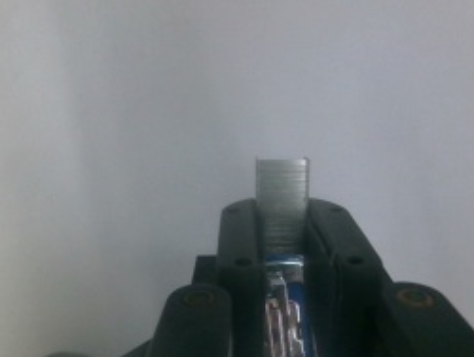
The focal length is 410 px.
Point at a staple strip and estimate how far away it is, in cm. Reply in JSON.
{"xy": [281, 198], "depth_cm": 10.1}
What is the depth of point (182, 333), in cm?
6.3
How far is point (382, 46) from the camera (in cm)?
19.0
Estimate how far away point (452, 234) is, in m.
0.19
